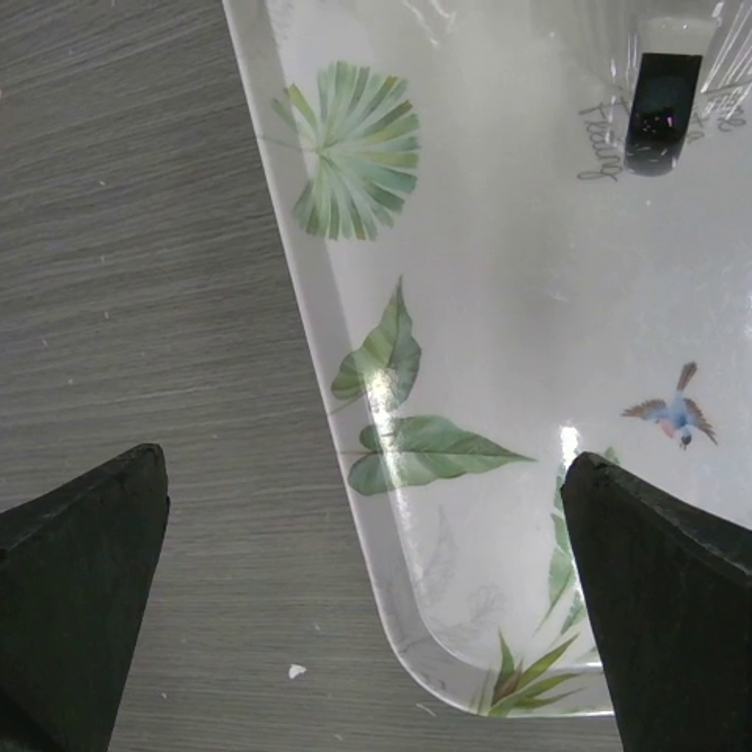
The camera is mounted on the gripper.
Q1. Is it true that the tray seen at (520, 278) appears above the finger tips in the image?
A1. yes

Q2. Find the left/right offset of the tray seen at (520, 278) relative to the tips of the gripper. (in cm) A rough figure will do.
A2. right: 6cm

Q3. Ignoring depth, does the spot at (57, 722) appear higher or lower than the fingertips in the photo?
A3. lower

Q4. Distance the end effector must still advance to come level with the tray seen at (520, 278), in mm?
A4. about 115mm

